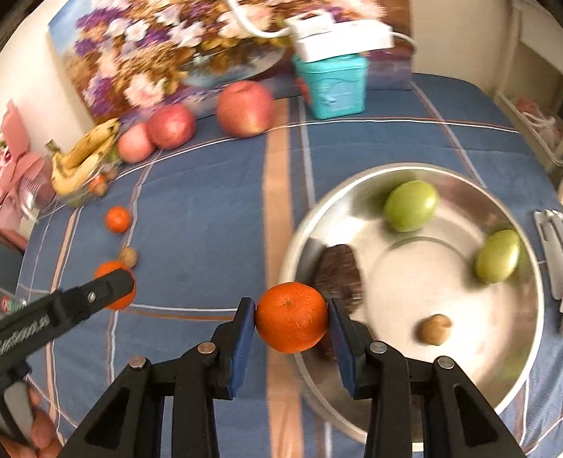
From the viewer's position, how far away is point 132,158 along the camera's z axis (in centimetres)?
32.3

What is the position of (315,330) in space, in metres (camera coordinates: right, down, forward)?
(0.017, 0.049, 0.105)

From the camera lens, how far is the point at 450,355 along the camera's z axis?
0.423 ft

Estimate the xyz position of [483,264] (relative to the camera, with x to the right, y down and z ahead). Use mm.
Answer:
(167, 26, 137)

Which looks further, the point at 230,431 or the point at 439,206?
the point at 439,206

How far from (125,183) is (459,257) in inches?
18.09

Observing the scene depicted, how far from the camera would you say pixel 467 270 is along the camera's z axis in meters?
0.157

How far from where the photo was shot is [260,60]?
27.8 cm

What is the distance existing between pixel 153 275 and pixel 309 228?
17.5cm

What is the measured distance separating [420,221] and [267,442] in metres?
0.219

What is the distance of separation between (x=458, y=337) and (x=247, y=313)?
0.560 ft

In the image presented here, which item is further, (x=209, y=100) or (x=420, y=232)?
(x=209, y=100)

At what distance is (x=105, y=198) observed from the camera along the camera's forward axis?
0.322 metres

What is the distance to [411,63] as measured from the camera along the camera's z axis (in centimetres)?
25.2

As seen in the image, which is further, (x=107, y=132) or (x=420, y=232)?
(x=107, y=132)

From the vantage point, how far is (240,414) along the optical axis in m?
0.143

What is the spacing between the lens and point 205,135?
32.0 centimetres

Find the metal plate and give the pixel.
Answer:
(518, 356)
